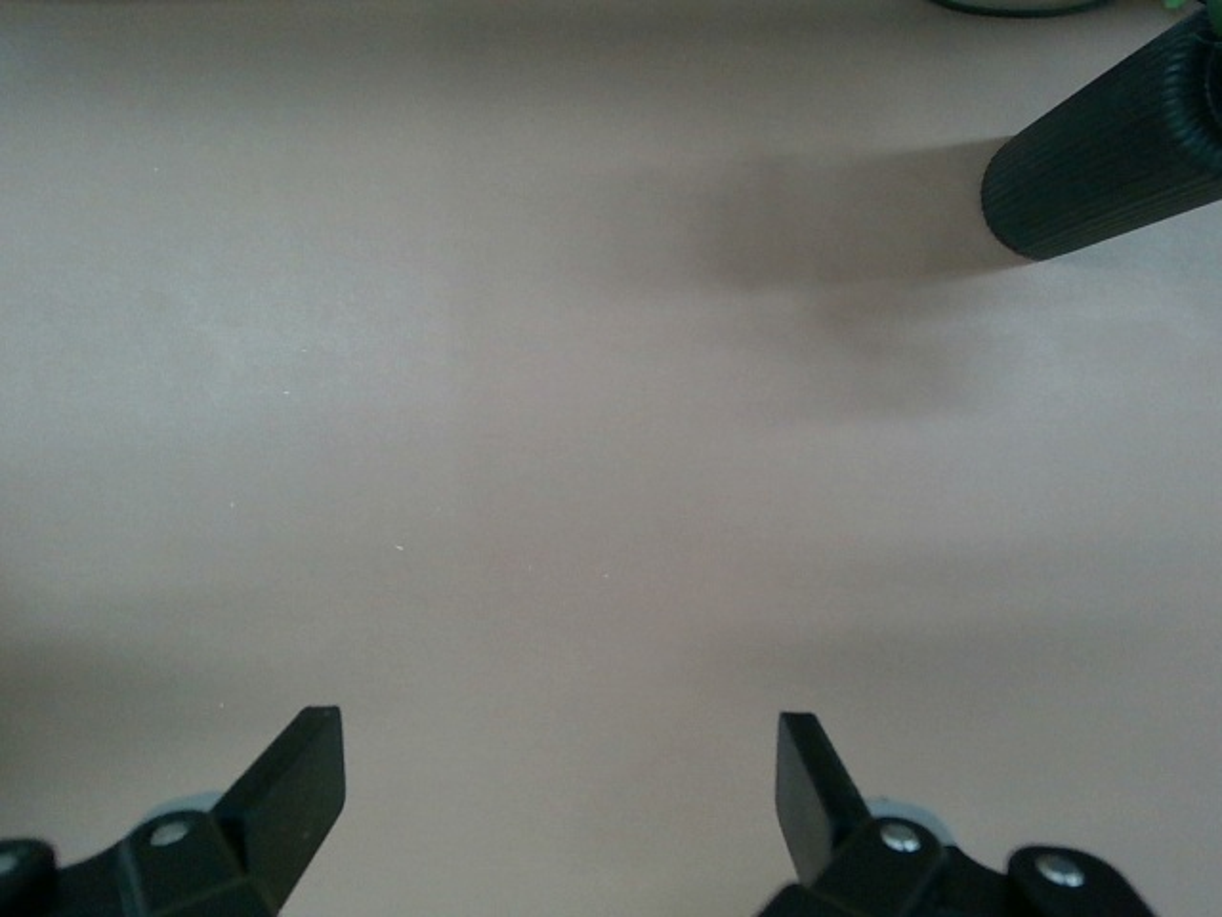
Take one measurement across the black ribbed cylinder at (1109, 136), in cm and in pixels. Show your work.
Physical size ≈ 9.1 cm
Endpoints: (1078, 91), (1164, 217)
Size in the image = √((1164 - 1078)² + (217 - 91)²) = 153 px
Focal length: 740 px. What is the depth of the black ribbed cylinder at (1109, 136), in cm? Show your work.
Depth = focal length · physical size / size in the image = 740 · 9.1 / 153 = 44.0 cm
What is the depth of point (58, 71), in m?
0.54
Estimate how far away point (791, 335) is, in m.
0.56
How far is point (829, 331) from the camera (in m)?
0.56
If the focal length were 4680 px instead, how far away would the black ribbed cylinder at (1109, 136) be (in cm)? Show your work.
Depth = focal length · physical size / size in the image = 4680 · 9.1 / 153 = 278.4 cm
